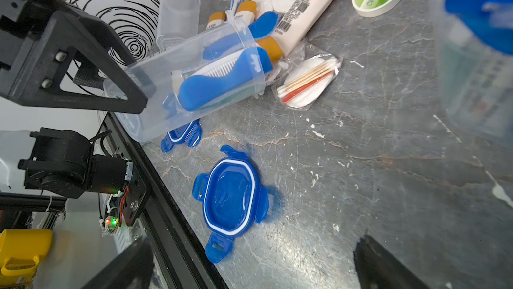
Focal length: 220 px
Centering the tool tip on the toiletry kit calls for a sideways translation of 35 mm left.
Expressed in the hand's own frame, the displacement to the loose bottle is 65 mm right, 91 mm up and 206 mm forward.
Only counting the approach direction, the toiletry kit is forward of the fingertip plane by 137 mm.
